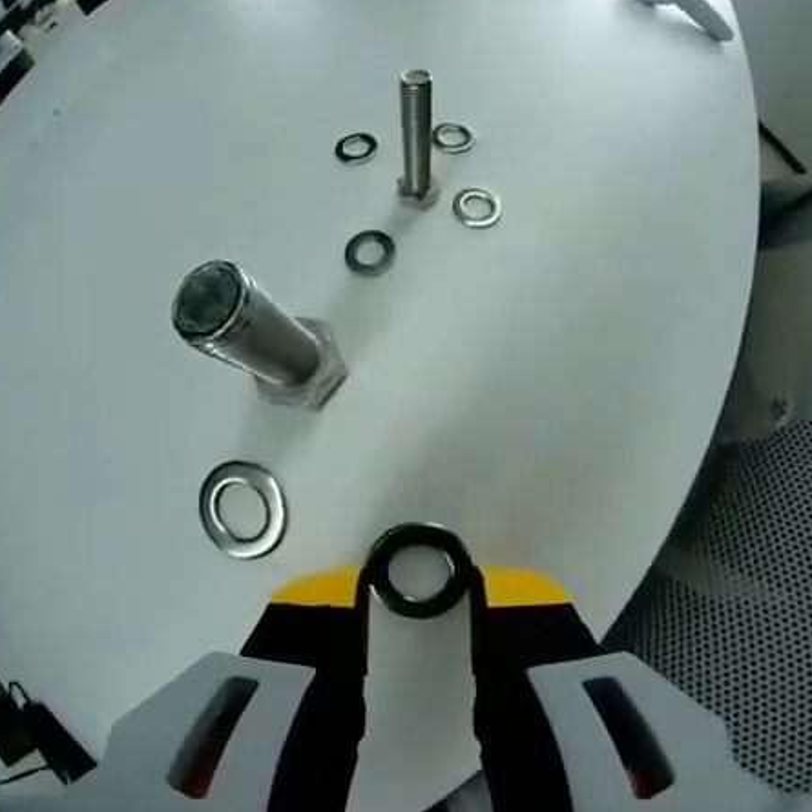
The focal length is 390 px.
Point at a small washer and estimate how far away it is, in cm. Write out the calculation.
Position in the image: (382, 239)
Endpoints: (345, 253), (395, 253)
Size in pixels = 395 − 345 = 50 px
True size ≈ 1.9 cm
Distance from the camera = focal length × true size ÷ size in pixels = 390 × 1.9 ÷ 50 = 14.8 cm
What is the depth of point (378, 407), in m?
0.133
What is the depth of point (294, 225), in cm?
14.2
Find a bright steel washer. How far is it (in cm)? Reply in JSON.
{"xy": [245, 473], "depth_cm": 13.0}
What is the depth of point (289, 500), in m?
0.129
